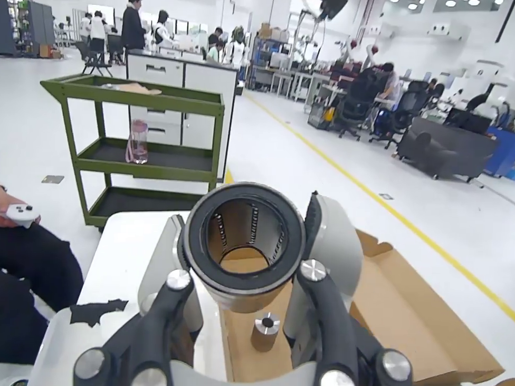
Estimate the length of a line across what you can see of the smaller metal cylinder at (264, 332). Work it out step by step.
Actual size ≈ 6.0 cm
Edges: (261, 351), (269, 313)
Size in pixels = √((269 - 261)² + (351 - 313)²) = 39 px
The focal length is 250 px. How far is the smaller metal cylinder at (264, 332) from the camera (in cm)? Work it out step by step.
Depth = focal length × actual size / size in pixels = 250 × 6.0 / 39 = 38.5 cm
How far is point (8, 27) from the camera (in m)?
4.221
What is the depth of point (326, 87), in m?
4.023
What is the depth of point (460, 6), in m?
4.303
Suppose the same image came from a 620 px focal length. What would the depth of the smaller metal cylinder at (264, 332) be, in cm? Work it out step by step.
Depth = focal length × actual size / size in pixels = 620 × 6.0 / 39 = 95.4 cm
